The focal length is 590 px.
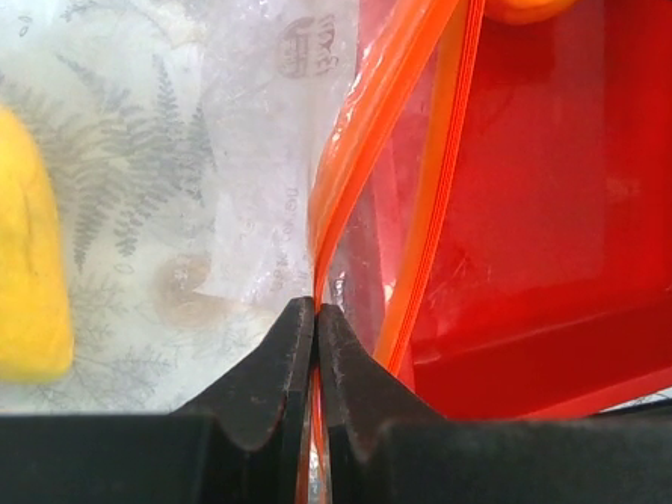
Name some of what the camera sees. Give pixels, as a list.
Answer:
- orange-red zipper strip [393, 104]

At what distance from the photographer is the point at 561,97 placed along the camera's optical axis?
0.367 m

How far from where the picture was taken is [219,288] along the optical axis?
0.312 meters

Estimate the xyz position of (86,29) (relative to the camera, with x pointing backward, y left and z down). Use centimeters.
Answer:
(-26.7, 11.5, -10.3)

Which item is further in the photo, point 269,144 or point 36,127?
point 269,144

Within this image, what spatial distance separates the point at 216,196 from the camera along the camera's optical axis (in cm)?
30.3

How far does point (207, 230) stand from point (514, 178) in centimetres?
18.8

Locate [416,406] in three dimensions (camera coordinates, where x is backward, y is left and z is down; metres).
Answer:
(-0.083, -0.011, 0.022)

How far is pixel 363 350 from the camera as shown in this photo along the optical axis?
108mm

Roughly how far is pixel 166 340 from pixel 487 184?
205mm

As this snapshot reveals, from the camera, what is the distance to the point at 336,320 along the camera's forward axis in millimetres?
127

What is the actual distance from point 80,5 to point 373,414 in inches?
10.19

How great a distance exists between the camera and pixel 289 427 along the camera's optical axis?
0.076 m

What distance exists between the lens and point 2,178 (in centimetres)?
22.5

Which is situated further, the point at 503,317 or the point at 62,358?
the point at 503,317

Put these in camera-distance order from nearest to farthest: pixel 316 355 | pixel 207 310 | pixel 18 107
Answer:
pixel 316 355 < pixel 18 107 < pixel 207 310

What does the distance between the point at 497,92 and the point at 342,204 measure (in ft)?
0.830

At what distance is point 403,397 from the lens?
0.281ft
